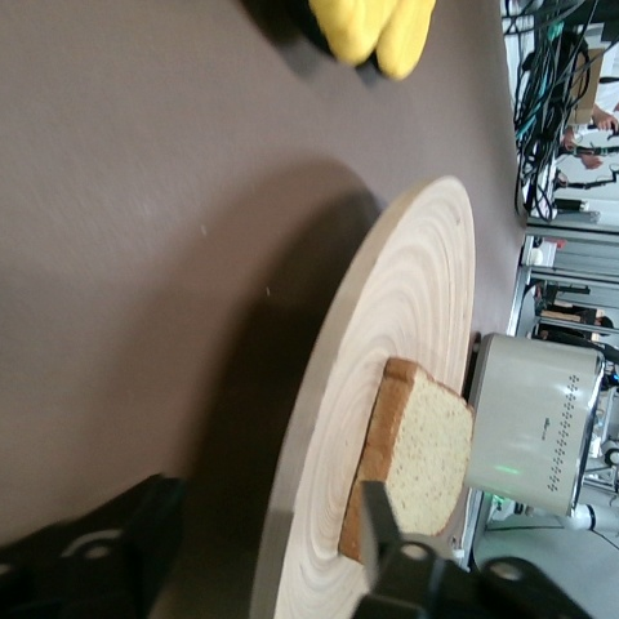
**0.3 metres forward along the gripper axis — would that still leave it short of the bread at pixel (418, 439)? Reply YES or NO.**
NO.

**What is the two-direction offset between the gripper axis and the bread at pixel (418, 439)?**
It's 3.1 inches to the right and 0.9 inches down in the gripper's frame.

